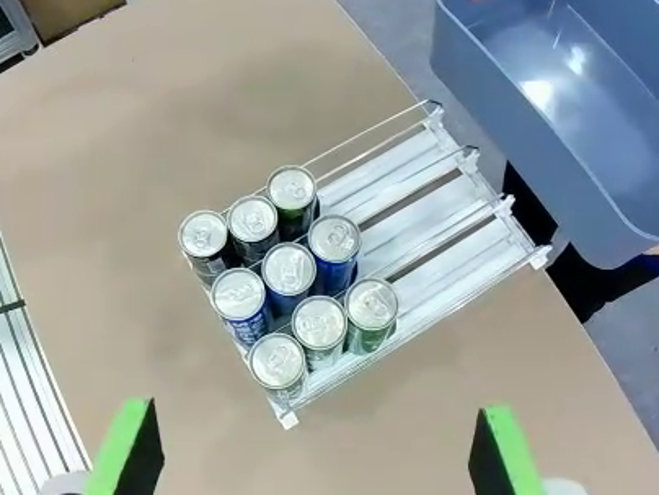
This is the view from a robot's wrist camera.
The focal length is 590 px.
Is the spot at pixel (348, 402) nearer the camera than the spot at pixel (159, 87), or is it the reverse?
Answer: spot at pixel (348, 402)
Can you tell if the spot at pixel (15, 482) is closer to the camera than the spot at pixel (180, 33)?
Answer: yes
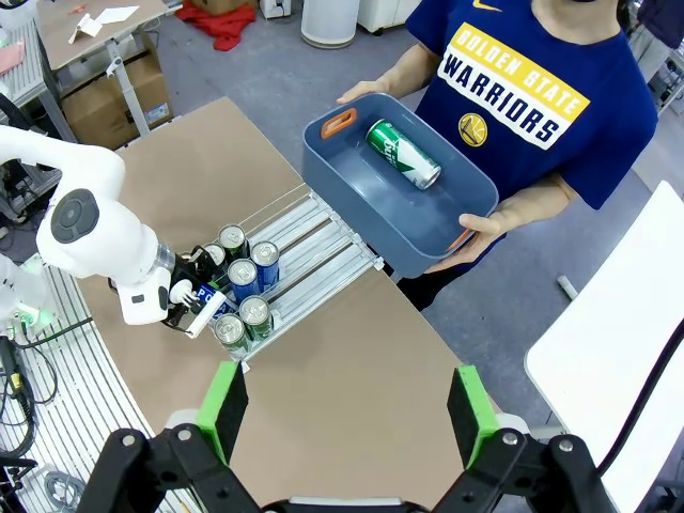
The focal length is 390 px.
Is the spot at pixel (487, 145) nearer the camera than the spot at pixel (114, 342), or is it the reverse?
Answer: spot at pixel (487, 145)
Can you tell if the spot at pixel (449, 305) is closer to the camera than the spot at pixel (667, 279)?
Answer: no
